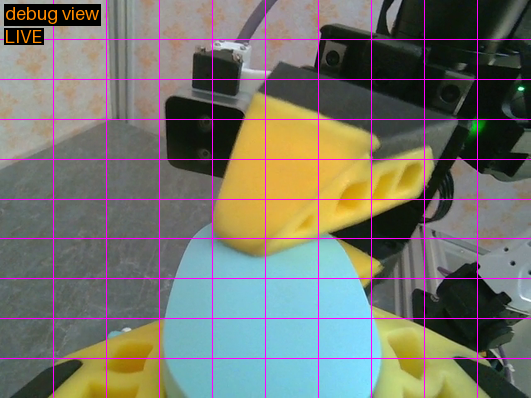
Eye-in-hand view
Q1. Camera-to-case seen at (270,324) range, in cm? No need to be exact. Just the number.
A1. 6

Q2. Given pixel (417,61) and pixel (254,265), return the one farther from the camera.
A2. pixel (417,61)

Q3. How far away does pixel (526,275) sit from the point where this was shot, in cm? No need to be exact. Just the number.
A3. 37

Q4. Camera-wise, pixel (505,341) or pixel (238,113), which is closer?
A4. pixel (238,113)

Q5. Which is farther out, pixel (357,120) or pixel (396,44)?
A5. pixel (396,44)

